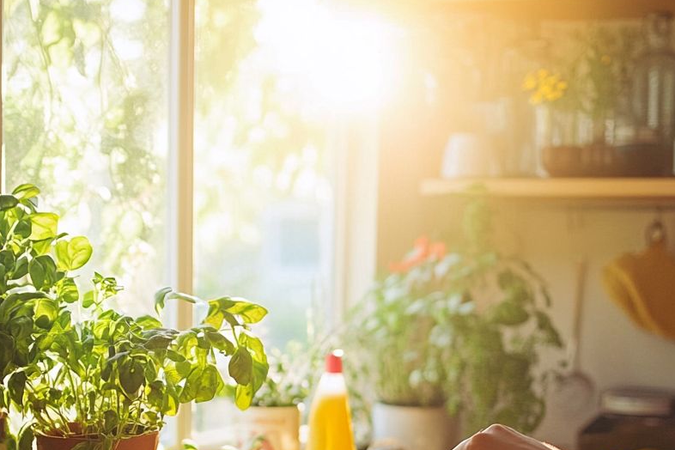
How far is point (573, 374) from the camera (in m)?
2.281
